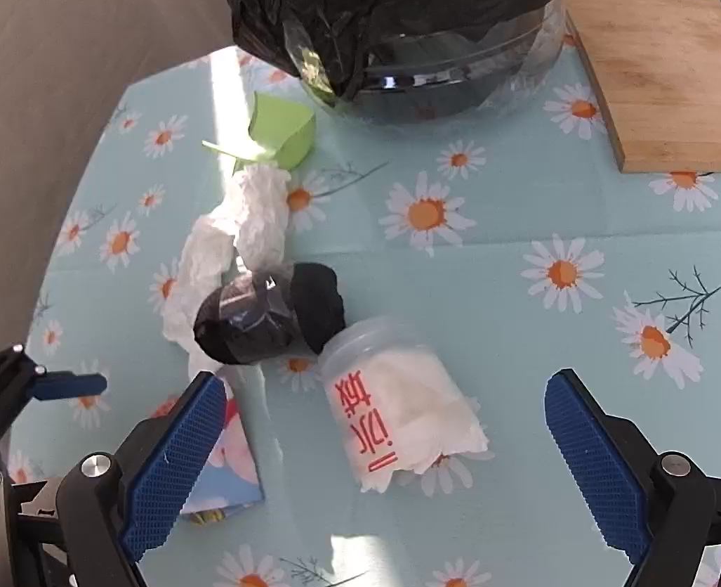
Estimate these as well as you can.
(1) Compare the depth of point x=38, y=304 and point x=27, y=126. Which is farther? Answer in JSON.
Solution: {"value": "point x=27, y=126"}
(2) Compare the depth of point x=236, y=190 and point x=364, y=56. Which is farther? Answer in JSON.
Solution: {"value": "point x=236, y=190"}
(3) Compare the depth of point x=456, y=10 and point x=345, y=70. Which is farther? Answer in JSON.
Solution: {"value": "point x=345, y=70"}
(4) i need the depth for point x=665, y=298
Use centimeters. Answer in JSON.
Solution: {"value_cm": 22.6}
